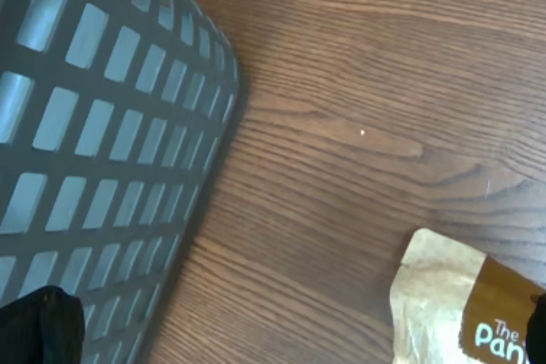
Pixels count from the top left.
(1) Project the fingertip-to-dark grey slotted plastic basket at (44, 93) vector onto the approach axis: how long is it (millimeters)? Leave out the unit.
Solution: 97
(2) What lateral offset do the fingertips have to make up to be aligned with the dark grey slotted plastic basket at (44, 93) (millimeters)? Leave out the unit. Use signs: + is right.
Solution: -96
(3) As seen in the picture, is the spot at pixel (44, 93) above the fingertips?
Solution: yes
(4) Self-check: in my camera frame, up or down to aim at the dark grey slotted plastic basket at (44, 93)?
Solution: up
